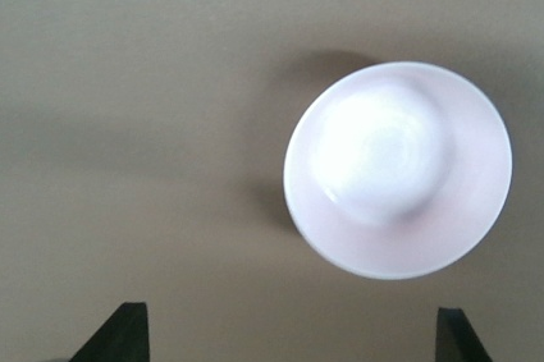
* **the pink bowl seen at [397, 169] camera depth:** 29.8cm
* **the pink bowl seen at [397, 169] lateral position vs fingertips:** right 5.4cm
* **Up or down in image to aim the fingers at the pink bowl seen at [397, 169]:** up
